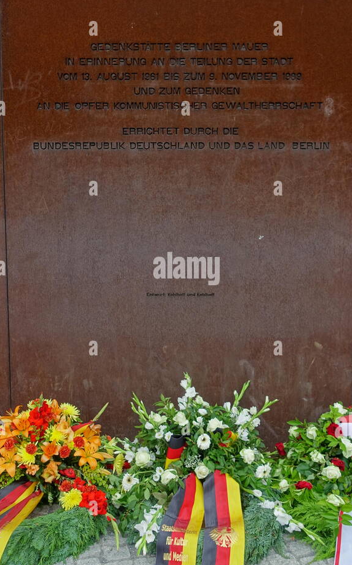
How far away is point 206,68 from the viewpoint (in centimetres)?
382

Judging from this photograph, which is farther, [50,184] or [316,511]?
[50,184]

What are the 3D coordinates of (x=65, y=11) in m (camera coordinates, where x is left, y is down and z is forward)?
(0.75, -1.83, 3.81)

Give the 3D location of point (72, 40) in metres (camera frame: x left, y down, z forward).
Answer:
(0.70, -1.65, 3.82)

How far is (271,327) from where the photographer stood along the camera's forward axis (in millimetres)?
3943

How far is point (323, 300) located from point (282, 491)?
4.59ft

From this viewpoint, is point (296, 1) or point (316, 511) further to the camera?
point (296, 1)

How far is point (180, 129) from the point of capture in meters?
3.86

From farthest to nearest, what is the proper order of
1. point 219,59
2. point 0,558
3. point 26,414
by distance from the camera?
point 219,59
point 26,414
point 0,558

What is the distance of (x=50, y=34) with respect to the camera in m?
3.81

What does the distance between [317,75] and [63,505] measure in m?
3.18

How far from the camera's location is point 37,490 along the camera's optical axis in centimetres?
313

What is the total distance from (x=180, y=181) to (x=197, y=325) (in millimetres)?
1025

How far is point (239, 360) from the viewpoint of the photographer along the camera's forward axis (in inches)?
156

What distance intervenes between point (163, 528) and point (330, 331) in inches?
73.4

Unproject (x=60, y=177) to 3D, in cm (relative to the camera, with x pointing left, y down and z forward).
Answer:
(80, -73, 388)

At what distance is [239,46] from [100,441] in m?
2.76

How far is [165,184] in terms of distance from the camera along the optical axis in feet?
12.8

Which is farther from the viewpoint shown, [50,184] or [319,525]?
[50,184]

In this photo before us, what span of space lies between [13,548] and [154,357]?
161 centimetres

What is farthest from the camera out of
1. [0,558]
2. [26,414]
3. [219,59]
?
[219,59]

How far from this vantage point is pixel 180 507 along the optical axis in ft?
9.55

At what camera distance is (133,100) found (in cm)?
384
